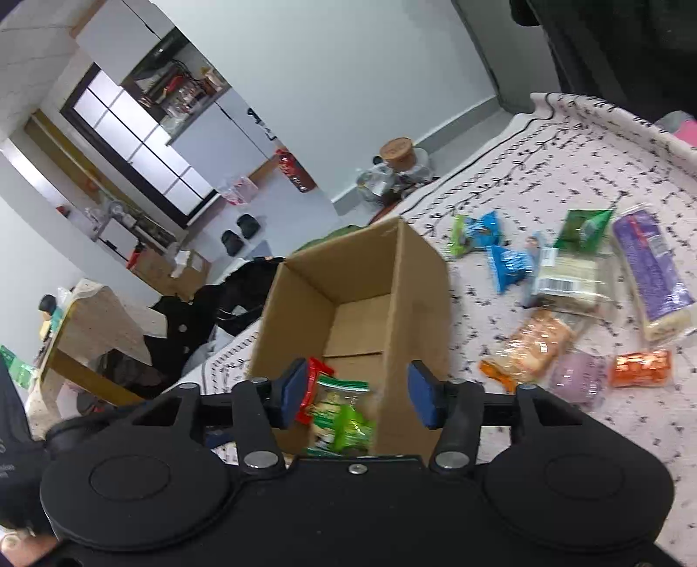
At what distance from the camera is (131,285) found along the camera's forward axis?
144.7 cm

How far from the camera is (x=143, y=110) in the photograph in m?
2.074

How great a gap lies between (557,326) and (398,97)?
3.976 feet

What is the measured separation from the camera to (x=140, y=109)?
2061 mm

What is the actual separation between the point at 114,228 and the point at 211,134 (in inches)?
46.93

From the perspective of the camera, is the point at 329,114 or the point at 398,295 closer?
the point at 398,295

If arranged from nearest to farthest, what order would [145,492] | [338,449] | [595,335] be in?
[145,492]
[595,335]
[338,449]

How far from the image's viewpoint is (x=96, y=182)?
219.2cm

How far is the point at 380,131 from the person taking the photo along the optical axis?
47.98 inches

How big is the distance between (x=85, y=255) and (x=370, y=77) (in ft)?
5.103

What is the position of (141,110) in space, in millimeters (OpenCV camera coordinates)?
(-1902, -1543, 2066)

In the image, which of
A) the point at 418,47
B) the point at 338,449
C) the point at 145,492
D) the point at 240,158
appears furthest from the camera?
the point at 240,158

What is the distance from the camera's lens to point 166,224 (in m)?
2.760

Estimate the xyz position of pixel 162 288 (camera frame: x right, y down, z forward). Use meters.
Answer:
(-1.153, 0.015, 1.667)

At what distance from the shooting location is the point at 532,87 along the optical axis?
0.915m

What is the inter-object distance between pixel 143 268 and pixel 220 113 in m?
1.216

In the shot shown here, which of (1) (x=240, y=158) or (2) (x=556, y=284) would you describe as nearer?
(2) (x=556, y=284)

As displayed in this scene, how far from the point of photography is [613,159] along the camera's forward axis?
0.826 ft

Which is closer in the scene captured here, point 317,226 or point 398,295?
point 398,295

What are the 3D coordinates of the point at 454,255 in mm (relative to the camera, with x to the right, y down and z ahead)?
(100, -32, 329)

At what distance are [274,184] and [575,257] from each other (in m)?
2.109

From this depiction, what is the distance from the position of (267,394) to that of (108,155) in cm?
334.3

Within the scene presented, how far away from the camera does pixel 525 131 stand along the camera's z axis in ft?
1.180
